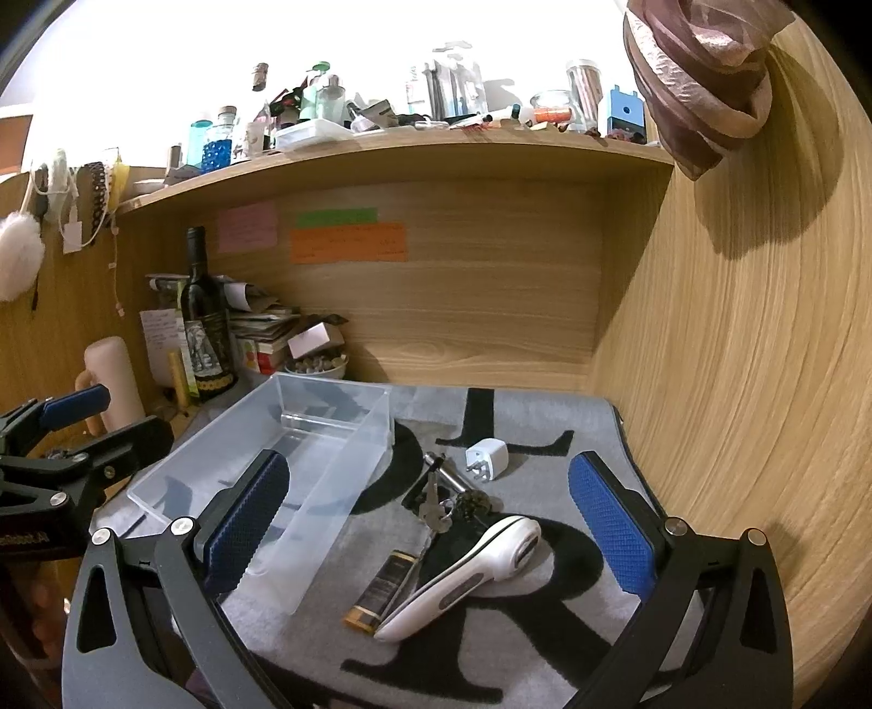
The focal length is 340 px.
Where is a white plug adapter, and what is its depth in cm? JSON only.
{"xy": [487, 458], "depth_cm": 33.1}
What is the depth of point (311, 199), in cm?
49.8
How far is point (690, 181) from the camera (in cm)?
20.6
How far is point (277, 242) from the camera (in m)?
0.53
